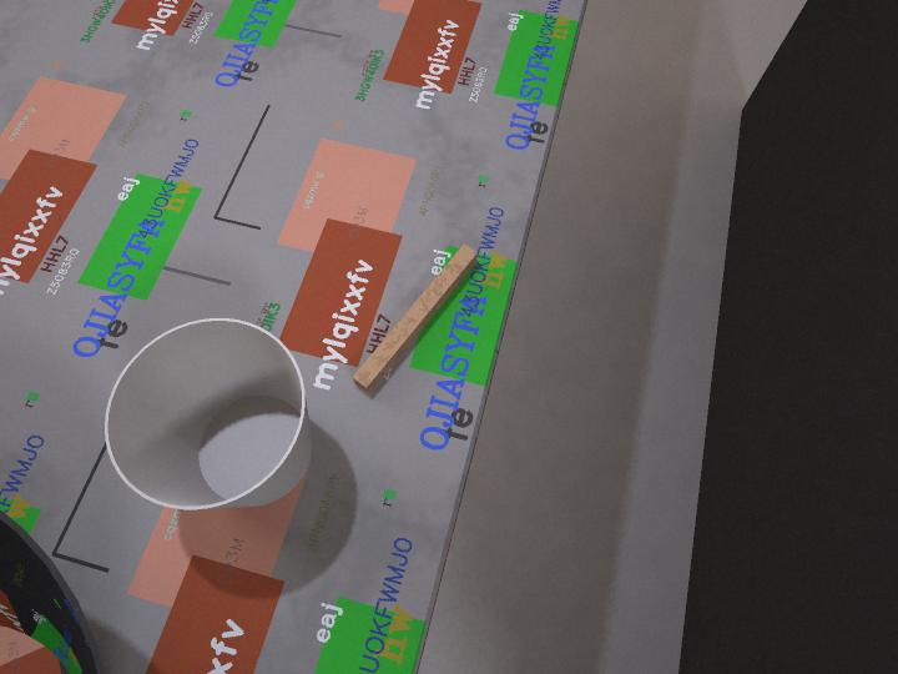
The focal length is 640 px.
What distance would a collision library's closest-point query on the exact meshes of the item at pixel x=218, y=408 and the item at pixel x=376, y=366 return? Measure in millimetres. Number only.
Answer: 26
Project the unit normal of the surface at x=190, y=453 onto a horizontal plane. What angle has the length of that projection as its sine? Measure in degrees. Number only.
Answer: 81
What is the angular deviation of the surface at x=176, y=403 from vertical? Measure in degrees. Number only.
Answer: 9
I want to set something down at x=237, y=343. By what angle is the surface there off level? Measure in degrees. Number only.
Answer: 81
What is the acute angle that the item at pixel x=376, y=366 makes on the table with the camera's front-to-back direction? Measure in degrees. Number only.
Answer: 36
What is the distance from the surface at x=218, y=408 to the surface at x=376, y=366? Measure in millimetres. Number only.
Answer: 74
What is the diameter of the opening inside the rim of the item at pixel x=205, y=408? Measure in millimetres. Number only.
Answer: 69
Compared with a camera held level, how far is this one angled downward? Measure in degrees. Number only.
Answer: 67
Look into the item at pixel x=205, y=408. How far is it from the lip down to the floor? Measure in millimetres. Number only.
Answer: 63
